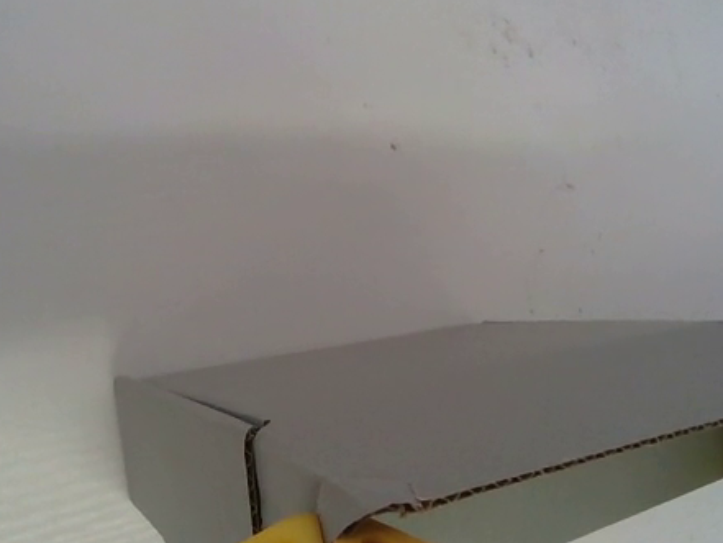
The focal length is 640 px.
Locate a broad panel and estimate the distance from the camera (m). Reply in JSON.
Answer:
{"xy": [530, 389], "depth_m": 0.150}

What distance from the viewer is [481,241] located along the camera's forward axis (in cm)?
28.8

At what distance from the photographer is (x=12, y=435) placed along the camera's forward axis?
0.177m

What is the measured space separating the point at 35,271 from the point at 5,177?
30 mm

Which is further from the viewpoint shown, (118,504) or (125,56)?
(125,56)

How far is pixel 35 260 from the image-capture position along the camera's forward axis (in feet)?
0.627

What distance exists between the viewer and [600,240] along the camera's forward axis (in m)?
0.330

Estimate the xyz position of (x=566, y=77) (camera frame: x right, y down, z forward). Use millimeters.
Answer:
(104, -98, 342)

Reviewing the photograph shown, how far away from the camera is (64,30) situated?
212 mm

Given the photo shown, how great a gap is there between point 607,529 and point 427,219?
16.2 centimetres

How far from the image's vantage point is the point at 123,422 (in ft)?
0.618

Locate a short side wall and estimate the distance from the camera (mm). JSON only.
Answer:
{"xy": [177, 471], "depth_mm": 147}

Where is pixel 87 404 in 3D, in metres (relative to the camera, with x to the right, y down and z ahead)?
(-0.084, 0.041, 0.189)

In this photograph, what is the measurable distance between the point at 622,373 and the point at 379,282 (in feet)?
0.359

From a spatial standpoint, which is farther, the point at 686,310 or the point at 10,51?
the point at 686,310

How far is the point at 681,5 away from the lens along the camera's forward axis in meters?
0.412

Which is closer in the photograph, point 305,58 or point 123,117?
point 123,117

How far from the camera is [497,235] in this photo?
11.57 inches
